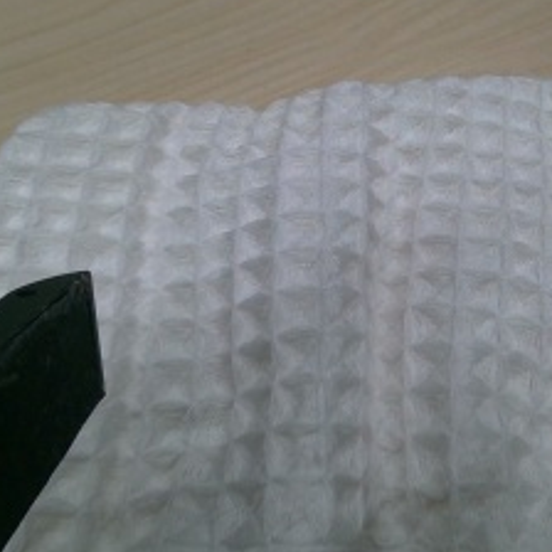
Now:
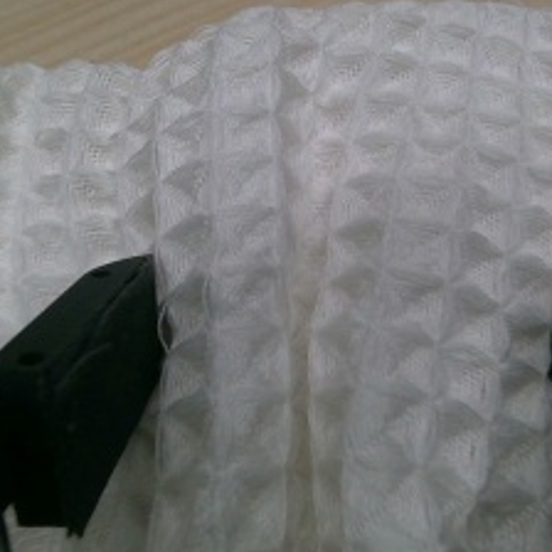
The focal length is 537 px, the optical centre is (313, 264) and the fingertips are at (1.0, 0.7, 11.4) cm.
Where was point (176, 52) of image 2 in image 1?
[289, 103]
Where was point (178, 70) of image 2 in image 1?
[293, 115]
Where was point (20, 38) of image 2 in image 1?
[187, 83]
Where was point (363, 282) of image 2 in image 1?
[442, 276]
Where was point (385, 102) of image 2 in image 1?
[446, 149]
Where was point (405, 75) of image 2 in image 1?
[458, 130]
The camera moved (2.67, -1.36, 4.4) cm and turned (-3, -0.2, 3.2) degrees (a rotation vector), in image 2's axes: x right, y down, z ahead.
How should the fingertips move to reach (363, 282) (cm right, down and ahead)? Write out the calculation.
In image 1: (442, 276)
Lens distortion: small
Without the rotation = (442, 276) rotated by (3, 0.2, -3.2) degrees = (444, 241)
Parallax in x = 444 - 363 = 81 px
Pixels from centre = 444 - 313 = 131 px
Depth = (focal length * move right - pixels from centre * move ahead) / parallax = (537 * 2.67 - 131 * 4.4) / 81 = (1433.79 - 576.4) / 81 = 857.39 / 81 = 10.6 cm
Right of the camera = (x - centre x) * depth / focal length = (363 - 313) * 10.6 / 537 = 1.0 cm
Down from the camera = (y - centre y) * depth / focal length = (282 - 264) * 10.6 / 537 = 0.4 cm
Offset = (right, down, depth) - fingertips = (1.0, 0.4, 10.6) - (1.0, 0.7, 11.4) = (0.0, -0.3, -0.8) cm
Would closing now pinch that exact spot? yes
